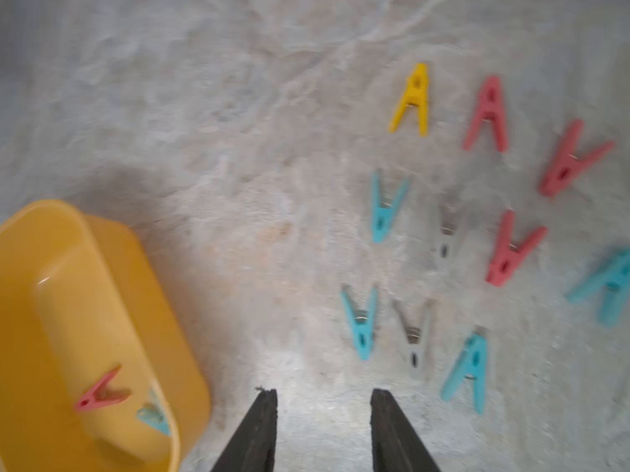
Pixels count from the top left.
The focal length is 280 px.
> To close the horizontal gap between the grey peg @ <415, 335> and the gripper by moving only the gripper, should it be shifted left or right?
right
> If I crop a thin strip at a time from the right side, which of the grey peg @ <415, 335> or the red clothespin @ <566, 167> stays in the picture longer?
the grey peg
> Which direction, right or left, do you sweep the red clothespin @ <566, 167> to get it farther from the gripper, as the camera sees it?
right
